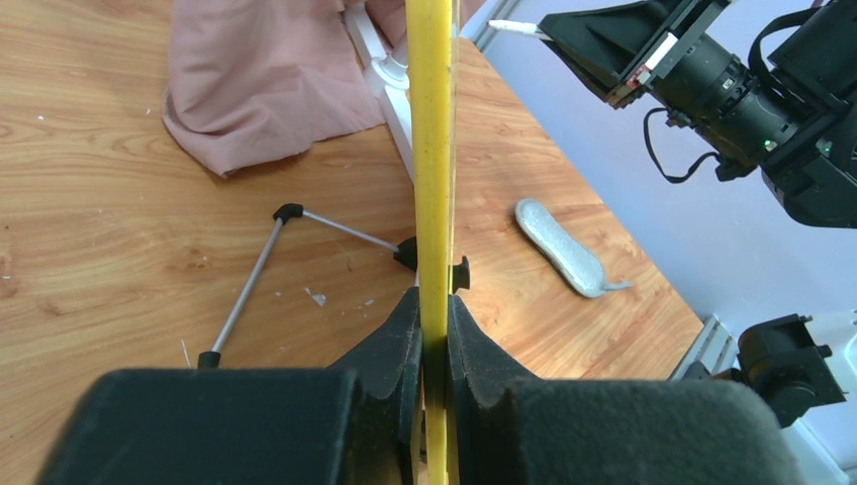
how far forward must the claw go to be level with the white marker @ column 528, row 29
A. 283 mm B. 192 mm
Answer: A.
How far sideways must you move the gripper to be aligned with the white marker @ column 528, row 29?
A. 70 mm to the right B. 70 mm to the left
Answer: A.
